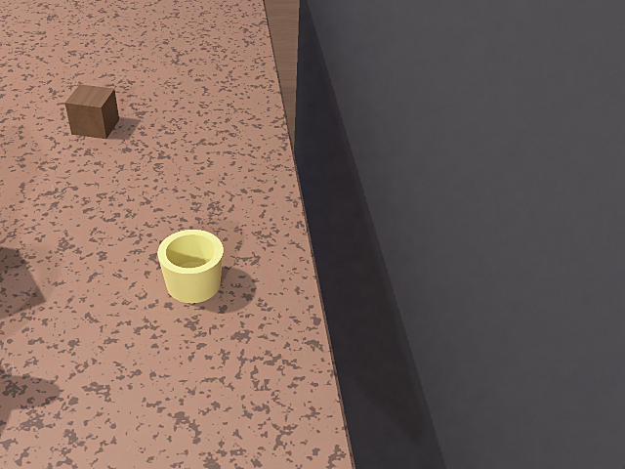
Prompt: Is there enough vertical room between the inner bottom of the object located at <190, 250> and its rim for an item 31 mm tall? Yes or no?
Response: no

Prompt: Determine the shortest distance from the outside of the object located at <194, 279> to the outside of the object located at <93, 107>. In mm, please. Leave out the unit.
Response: 150

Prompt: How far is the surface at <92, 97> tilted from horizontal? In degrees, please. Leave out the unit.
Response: 0

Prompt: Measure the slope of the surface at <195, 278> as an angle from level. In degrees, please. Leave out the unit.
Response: 85

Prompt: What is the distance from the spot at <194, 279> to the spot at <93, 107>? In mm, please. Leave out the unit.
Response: 189

